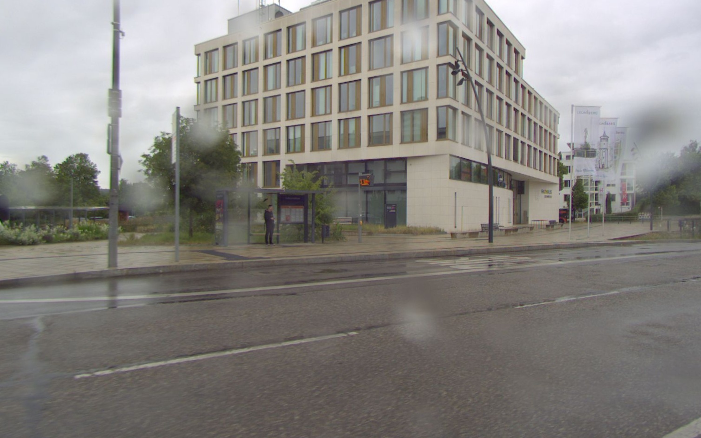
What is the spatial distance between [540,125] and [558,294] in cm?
6311

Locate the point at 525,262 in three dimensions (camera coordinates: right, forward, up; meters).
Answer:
(4.56, 12.21, -1.09)

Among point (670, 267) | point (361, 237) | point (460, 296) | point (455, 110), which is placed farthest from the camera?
point (455, 110)

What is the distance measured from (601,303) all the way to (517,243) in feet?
32.9

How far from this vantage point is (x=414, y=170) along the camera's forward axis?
38.6 m

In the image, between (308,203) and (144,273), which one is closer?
(144,273)

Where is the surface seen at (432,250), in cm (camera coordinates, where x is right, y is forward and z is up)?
(263, 1490, -99)

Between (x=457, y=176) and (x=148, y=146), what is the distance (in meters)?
25.4

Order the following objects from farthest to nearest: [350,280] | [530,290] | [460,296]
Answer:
[350,280]
[530,290]
[460,296]

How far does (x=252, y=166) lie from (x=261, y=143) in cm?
273

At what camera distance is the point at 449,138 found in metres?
37.0

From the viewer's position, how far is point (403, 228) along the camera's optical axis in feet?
102

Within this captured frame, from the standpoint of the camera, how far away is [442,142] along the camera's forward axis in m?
36.7

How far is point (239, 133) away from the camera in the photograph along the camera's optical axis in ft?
163

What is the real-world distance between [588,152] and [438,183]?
1166cm

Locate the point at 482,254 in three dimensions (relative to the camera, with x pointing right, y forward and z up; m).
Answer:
(3.99, 14.09, -1.01)

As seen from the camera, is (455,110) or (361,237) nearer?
(361,237)

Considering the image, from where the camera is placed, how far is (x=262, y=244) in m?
20.2

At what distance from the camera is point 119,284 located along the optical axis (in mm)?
9882

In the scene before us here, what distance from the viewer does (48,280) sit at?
9.24 metres

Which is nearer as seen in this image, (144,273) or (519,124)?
(144,273)

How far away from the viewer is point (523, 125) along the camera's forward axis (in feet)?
187

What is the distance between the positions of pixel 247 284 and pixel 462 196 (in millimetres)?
33576
